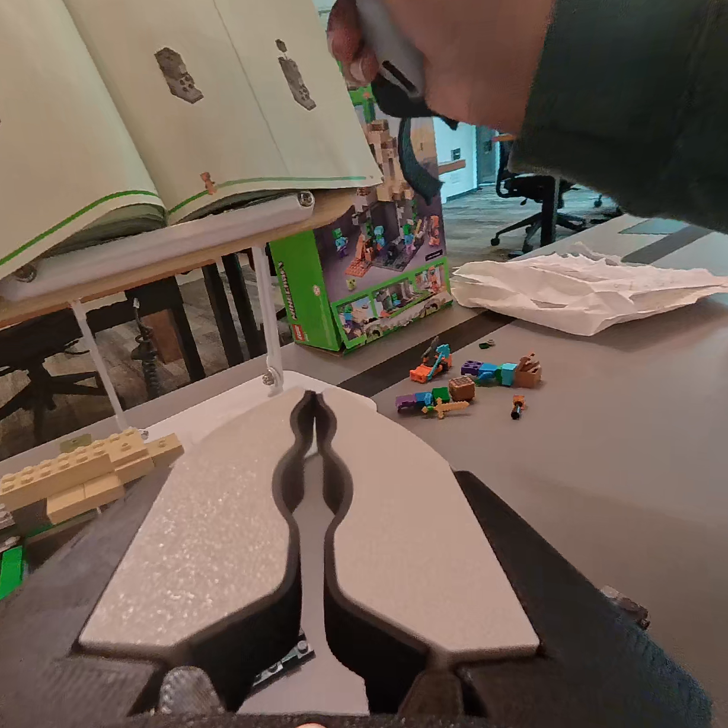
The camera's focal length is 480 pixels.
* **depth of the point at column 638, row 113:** 20.6 cm
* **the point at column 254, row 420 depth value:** 10.7 cm
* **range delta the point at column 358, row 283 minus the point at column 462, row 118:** 28.9 cm
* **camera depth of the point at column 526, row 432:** 35.4 cm
